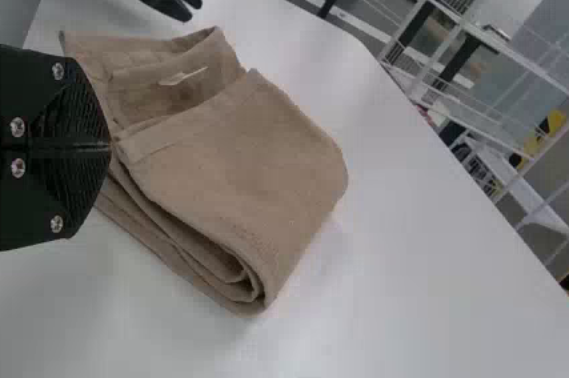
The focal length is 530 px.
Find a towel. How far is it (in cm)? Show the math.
Location: (227, 180)
Opposite edges: (72, 35), (299, 256)
Size in pixels = √((299 − 72)² + (256 − 35)²) = 317 px
Real size ≈ 20.6 cm
Distance = focal length × real size / size in pixels = 530 × 20.6 / 317 = 34.4 cm
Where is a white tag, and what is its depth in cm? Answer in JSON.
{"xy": [179, 77], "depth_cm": 38.2}
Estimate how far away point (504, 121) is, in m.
2.547
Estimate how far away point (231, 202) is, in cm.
32.0
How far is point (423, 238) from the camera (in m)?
0.510
